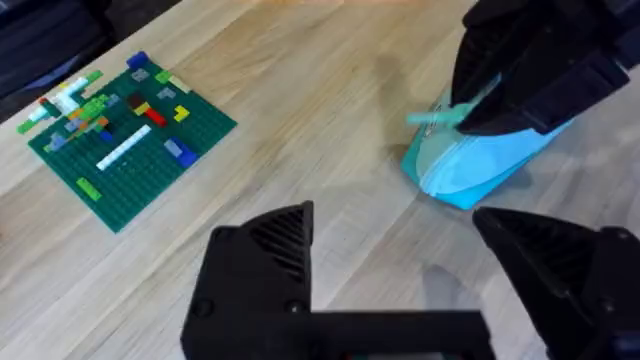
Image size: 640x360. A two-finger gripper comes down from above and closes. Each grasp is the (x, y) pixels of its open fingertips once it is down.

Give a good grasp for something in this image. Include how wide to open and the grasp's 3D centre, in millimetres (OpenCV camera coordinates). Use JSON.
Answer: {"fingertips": [[167, 165], [199, 143]], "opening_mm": 39, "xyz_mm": [-138, -31, 376]}

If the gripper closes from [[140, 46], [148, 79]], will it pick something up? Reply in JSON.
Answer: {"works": true}

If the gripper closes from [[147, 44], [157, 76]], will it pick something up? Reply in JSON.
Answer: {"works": false, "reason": "slips"}

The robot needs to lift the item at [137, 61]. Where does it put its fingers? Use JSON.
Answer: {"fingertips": [[129, 52], [153, 74]]}

